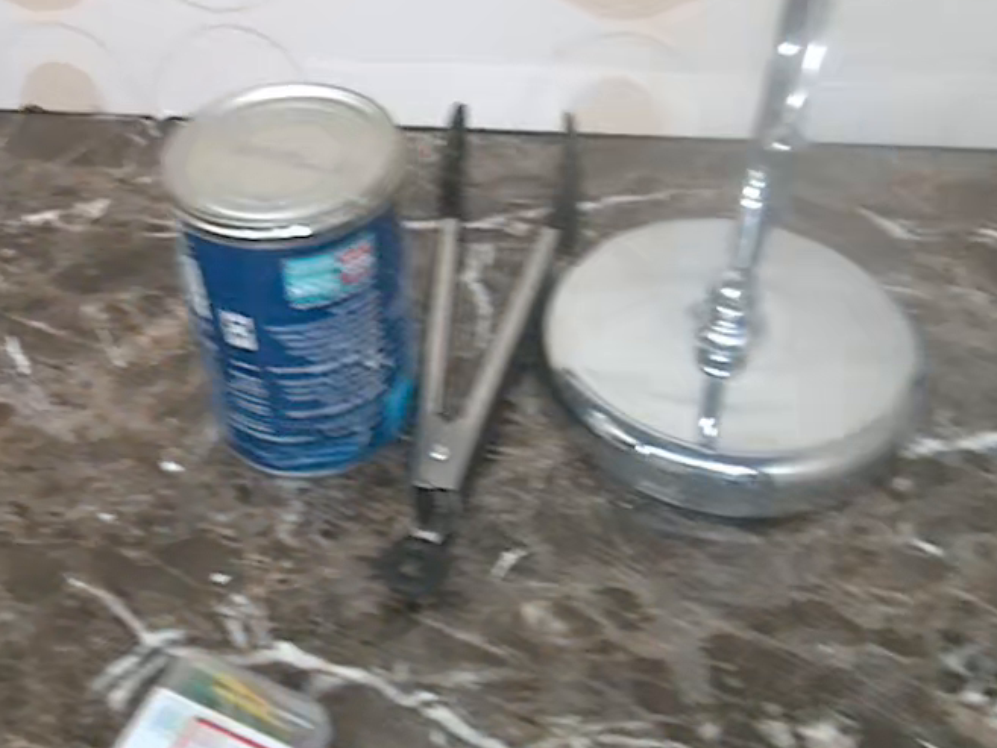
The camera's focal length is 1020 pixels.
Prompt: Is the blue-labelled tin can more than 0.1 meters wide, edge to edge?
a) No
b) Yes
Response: a

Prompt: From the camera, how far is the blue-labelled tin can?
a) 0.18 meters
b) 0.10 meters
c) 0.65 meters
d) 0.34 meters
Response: d

